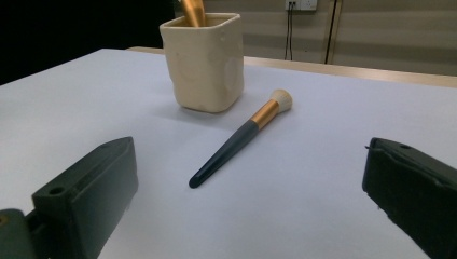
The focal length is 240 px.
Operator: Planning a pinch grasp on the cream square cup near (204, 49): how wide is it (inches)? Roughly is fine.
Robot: About 4 inches.
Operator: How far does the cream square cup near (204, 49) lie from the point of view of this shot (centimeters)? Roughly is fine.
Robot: About 25 centimeters.
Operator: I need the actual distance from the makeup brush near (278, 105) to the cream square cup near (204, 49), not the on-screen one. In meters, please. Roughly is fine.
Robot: Looks like 0.11 meters.
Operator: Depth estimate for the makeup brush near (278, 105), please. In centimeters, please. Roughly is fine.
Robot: I'd say 28 centimeters.
